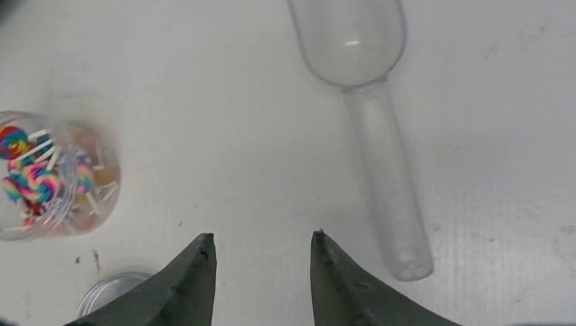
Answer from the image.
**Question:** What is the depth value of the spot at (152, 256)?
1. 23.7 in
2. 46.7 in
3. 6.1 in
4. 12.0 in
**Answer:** 4

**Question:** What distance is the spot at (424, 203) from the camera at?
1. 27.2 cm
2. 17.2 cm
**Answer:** 1

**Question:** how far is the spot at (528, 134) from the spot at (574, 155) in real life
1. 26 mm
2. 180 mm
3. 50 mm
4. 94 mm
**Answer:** 1

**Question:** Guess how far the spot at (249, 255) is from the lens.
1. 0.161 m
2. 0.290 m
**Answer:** 2

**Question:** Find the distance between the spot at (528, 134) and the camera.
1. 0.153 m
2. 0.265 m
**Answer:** 2

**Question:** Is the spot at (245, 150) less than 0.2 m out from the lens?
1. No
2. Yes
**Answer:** 1

